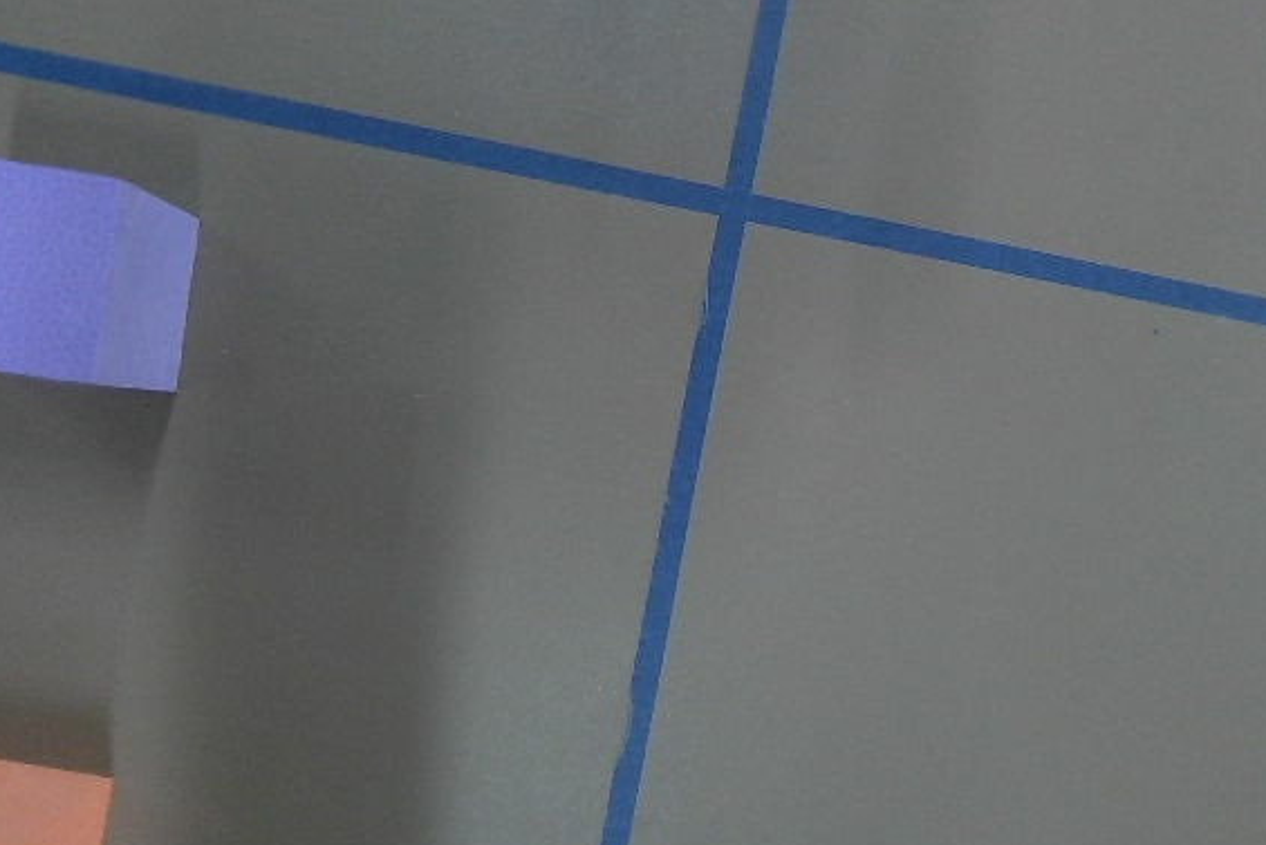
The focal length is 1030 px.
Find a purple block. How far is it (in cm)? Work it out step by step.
Location: (70, 258)
Edge pixels: (50, 376), (78, 174)
Size in pixels = √((78 − 50)² + (376 − 174)²) = 204 px
Real size ≈ 5.9 cm
Distance from the camera = focal length × real size ÷ size in pixels = 1030 × 5.9 ÷ 204 = 29.8 cm
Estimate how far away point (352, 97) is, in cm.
36.3
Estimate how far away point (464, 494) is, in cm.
37.1
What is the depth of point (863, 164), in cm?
37.7
